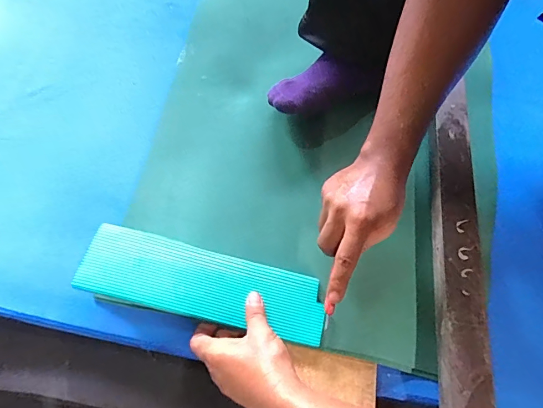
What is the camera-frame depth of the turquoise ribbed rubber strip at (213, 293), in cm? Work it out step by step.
Edge pixels: (81, 259), (325, 315)
Actual span across the view: about 30.1 cm
Span in pixels = sqrt((325 - 81)^2 + (315 - 259)^2) = 250 px
Focal length: about 390 px
Distance = focal length * actual span / span in pixels = 390 * 30.1 / 250 = 47.0 cm
